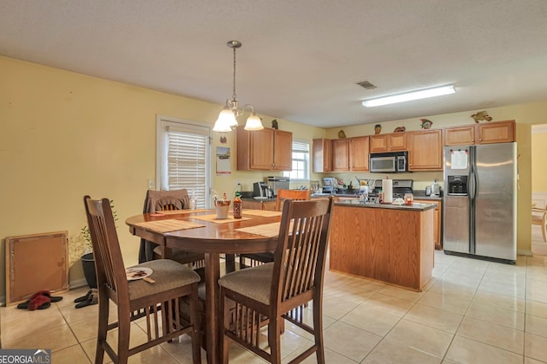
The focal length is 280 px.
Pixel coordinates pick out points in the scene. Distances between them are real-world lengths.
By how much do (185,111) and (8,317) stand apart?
2.85 m

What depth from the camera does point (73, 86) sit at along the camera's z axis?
3.02m

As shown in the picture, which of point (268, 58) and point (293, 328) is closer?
point (293, 328)

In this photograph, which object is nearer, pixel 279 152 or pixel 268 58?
pixel 268 58

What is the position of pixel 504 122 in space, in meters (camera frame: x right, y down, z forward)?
(3.38, -0.87, 4.11)

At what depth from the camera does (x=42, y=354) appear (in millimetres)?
1768

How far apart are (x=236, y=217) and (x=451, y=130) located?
4.12m

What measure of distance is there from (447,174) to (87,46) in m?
4.89

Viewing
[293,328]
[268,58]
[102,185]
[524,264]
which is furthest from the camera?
[524,264]

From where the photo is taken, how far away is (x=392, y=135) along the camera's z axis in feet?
17.4

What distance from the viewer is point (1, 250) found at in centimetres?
264

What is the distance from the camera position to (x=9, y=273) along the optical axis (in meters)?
2.59

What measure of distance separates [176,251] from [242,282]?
1.01 m

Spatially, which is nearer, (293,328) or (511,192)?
(293,328)

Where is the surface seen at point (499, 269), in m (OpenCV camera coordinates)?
(2.96, 1.14, 3.68)

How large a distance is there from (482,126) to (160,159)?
15.6 feet

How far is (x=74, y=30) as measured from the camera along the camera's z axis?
2.18m

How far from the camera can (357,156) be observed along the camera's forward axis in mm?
5794

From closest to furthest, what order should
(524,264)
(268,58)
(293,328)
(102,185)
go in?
(293,328) → (268,58) → (102,185) → (524,264)

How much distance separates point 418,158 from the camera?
5.03m

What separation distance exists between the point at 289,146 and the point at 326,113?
2.90ft

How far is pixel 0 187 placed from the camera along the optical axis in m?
2.63

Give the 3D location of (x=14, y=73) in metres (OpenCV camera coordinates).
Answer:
(-2.47, -1.04, 2.68)
